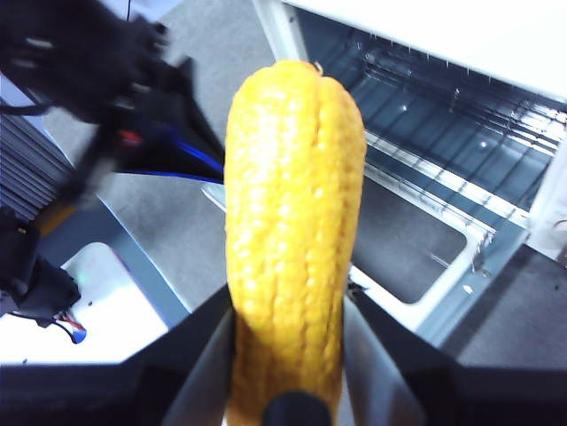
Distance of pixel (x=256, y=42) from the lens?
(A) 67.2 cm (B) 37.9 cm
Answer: (A)
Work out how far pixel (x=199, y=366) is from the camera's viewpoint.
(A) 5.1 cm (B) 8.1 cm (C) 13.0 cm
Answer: (B)
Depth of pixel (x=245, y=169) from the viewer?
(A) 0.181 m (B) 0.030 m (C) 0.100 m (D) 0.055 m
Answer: (C)
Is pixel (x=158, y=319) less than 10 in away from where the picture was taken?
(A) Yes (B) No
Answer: (B)
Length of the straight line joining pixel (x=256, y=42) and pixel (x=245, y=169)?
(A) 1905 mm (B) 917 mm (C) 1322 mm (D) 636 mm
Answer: (D)
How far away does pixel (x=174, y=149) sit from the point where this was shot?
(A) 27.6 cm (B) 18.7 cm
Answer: (A)
